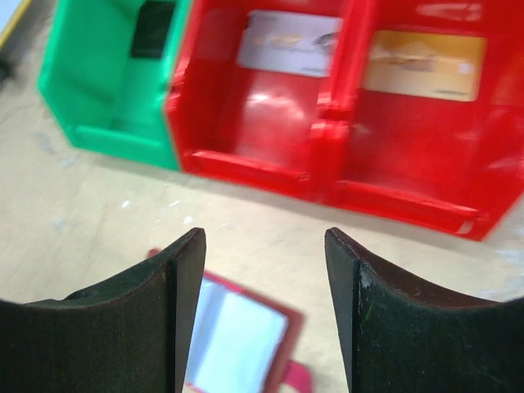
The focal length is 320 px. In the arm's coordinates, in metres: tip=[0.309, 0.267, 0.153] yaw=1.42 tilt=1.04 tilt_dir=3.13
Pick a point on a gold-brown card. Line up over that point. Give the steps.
Gold-brown card: pixel (435, 65)
Spot straight below the gripper: (303, 238)
Gap right in the picture: about 0.115 m
Gap up in the picture: about 0.140 m
Picture right, in the arm's axes = (cos(yaw), sin(yaw)) = (cos(1.42), sin(1.42)) = (0.150, 0.989)
Picture up, in the arm's axes = (-sin(yaw), cos(yaw)) = (-0.989, 0.150)
Move = gap right * picture right + gap up * picture up = 0.115 * (0.150, 0.989) + 0.140 * (-0.989, 0.150) = (-0.121, 0.135) m
Goal = tip + move = (0.309, 0.267) + (-0.121, 0.135) = (0.188, 0.402) m
Length of the move = sqrt((-0.121)^2 + 0.135^2) = 0.181 m
Lined up already (within 0.02 m)? 0.181 >= 0.02, so no
